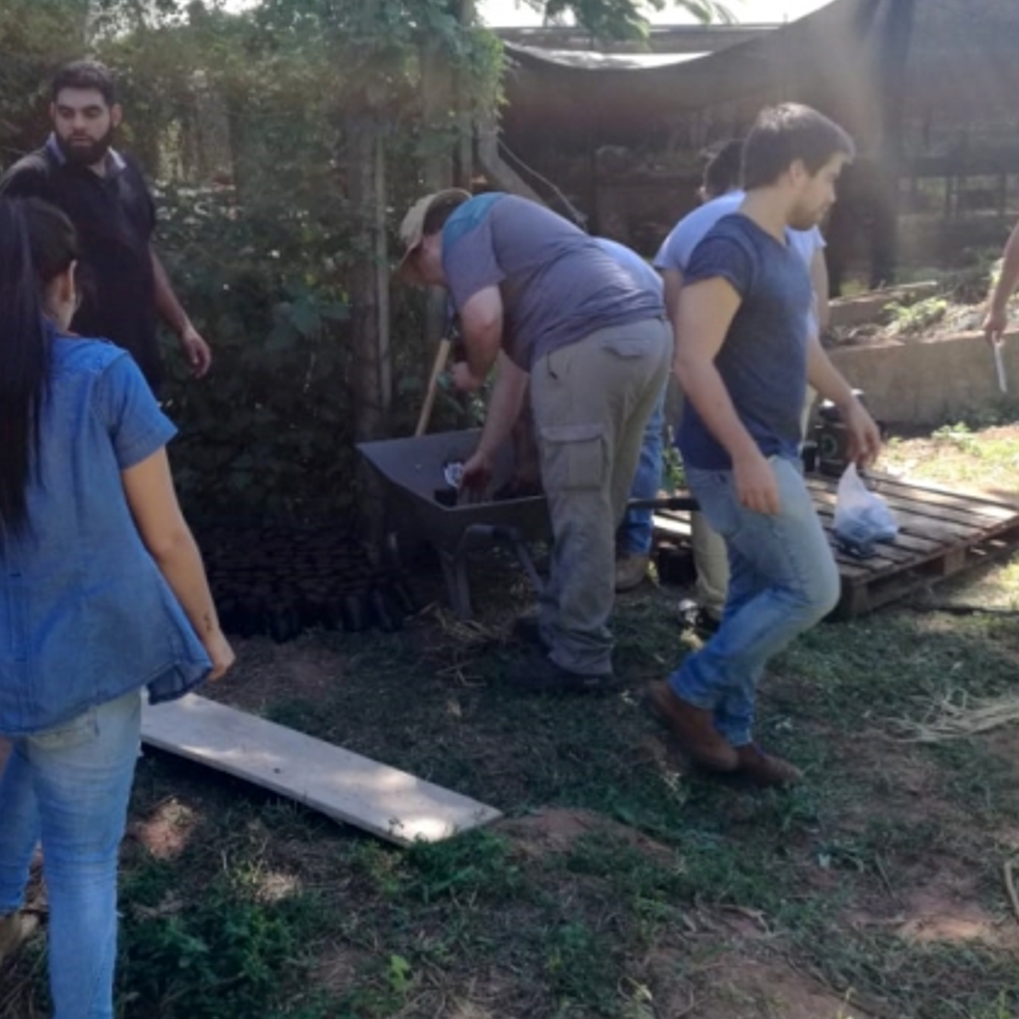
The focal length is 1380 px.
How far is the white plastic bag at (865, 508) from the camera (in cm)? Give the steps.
Edge pixels: (853, 462), (853, 553)
True size ≈ 32.3 cm
Apparent size = 553 − 462 = 91 px
Depth = focal length × true size / apparent size = 1380 × 32.3 / 91 = 489.8 cm
